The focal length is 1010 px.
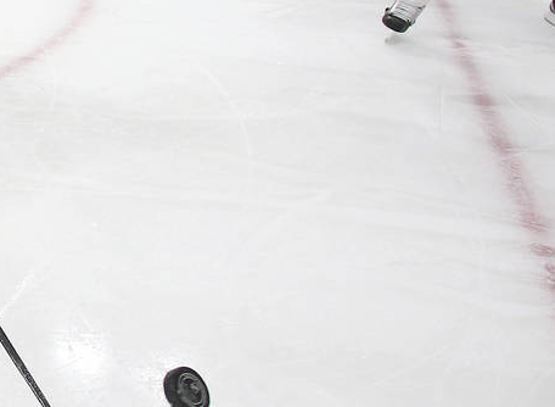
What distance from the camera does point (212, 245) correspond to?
1.79 meters

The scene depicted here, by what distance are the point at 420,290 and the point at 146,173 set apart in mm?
628

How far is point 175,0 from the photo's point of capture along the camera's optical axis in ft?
11.0

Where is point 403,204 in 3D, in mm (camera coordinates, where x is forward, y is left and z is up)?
(2028, -242, 1)

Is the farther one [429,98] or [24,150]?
[429,98]

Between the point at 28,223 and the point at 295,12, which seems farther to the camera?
the point at 295,12

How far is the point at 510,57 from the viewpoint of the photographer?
3.03 metres

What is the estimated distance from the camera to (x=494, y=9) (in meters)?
3.57

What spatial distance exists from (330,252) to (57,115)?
821 mm

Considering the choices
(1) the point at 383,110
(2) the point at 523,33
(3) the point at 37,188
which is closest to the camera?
(3) the point at 37,188

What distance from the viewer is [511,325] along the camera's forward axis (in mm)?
1632

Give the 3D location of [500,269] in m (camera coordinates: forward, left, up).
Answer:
(1.81, -0.38, -0.11)

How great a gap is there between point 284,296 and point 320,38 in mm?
1557

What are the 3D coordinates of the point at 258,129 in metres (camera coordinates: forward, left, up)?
(2.33, 0.04, 0.17)

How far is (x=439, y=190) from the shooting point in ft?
6.91

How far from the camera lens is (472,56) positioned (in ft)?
9.89

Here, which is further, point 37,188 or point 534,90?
point 534,90

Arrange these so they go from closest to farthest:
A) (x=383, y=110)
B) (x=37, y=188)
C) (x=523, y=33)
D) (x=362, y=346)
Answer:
(x=362, y=346) → (x=37, y=188) → (x=383, y=110) → (x=523, y=33)

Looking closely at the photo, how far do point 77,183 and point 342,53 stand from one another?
120 centimetres

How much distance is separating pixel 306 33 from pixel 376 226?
1.30 metres

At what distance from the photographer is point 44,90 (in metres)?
2.43

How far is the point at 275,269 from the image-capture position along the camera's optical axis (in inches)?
68.1

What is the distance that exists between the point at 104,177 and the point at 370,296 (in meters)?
0.63
